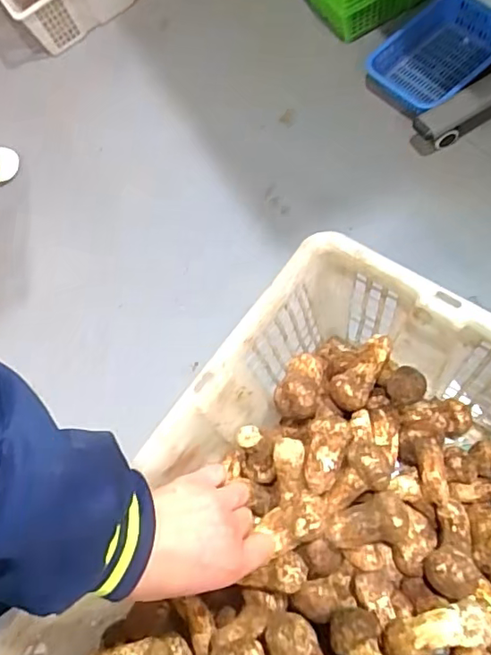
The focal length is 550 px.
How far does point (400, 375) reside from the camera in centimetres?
46.8

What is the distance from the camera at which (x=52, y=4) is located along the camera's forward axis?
1.355 metres

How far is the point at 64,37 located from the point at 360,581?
1494 millimetres

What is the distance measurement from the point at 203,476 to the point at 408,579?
198 mm

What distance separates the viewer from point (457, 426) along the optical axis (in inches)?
19.62

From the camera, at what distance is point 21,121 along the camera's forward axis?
1.433 meters

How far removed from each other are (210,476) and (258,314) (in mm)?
124

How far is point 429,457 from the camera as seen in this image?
470mm

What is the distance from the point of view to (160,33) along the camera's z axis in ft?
4.503

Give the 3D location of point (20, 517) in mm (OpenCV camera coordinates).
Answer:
(-115, 97, 287)

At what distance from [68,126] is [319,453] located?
1276mm

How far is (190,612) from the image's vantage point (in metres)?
0.464

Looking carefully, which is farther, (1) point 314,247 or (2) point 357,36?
(2) point 357,36

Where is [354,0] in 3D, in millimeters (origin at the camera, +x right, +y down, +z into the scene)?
(234, -701, 1150)

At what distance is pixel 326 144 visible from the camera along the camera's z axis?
3.910 feet

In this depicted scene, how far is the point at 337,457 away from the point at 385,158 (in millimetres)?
859

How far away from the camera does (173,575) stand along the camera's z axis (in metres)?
0.365

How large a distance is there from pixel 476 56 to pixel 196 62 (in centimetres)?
66.4

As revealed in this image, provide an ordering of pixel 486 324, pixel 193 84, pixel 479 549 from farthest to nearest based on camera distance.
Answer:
1. pixel 193 84
2. pixel 479 549
3. pixel 486 324

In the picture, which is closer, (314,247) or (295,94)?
(314,247)

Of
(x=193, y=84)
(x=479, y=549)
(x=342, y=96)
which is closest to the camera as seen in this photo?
(x=479, y=549)

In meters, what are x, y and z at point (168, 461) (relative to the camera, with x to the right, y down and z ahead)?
(-0.057, 0.100, 0.419)

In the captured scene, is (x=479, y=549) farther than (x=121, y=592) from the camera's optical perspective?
Yes
